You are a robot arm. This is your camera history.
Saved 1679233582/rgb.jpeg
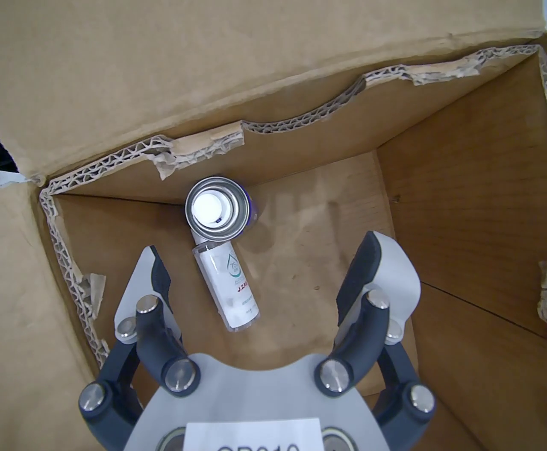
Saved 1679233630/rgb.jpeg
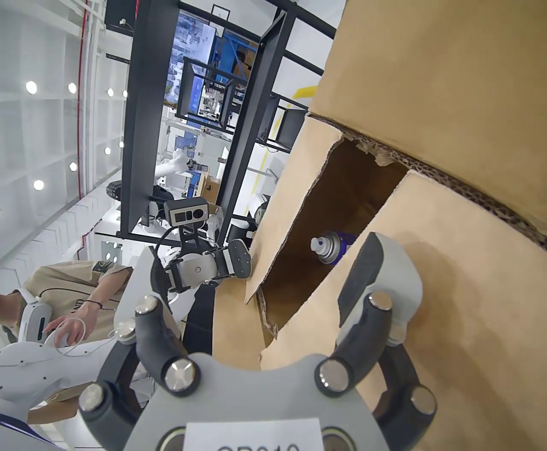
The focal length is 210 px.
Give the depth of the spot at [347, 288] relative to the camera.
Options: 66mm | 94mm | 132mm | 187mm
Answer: 94mm
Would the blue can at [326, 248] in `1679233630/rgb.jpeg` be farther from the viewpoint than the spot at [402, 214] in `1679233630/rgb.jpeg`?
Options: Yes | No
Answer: Yes
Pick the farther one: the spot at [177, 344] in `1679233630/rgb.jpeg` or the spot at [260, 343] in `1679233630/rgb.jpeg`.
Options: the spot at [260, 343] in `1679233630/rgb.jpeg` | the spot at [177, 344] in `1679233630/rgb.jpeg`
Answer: the spot at [260, 343] in `1679233630/rgb.jpeg`
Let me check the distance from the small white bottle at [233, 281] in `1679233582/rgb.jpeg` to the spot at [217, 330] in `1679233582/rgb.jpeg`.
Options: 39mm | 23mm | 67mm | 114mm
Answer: 67mm
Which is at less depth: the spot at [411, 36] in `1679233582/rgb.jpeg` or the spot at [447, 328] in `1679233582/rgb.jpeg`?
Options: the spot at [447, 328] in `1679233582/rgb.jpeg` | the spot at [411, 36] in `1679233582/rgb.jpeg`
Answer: the spot at [411, 36] in `1679233582/rgb.jpeg`
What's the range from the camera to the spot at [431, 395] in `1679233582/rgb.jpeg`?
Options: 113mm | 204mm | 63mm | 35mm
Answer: 63mm
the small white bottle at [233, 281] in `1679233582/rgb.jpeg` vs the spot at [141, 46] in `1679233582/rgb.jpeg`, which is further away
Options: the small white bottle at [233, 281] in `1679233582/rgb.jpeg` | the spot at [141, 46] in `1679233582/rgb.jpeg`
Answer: the small white bottle at [233, 281] in `1679233582/rgb.jpeg`
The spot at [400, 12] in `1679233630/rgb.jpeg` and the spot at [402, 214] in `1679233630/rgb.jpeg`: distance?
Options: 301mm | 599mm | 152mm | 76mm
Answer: 152mm
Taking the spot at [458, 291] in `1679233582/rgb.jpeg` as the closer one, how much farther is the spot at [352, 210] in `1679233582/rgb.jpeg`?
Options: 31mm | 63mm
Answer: 63mm
